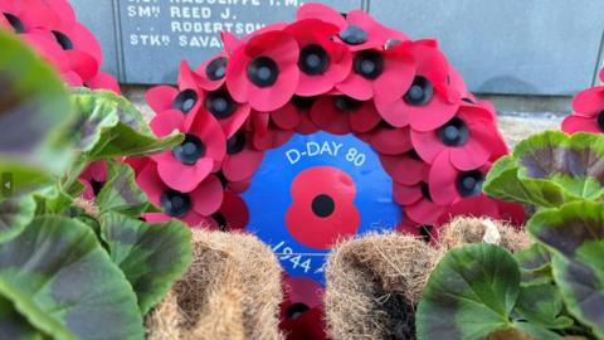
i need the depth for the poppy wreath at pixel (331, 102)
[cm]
110.7 cm, roughly.

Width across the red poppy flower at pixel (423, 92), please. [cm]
Roughly 8.5 cm.

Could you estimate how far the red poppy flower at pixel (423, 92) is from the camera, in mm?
The camera is 1097 mm from the red poppy flower at pixel (423, 92).

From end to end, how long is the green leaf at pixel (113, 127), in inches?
Around 3.2 in, longest side.

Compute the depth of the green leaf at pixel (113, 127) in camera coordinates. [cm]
The green leaf at pixel (113, 127) sits about 76.3 cm away.

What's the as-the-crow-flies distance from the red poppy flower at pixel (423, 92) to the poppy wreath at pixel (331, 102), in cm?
Looks like 9.8 cm.

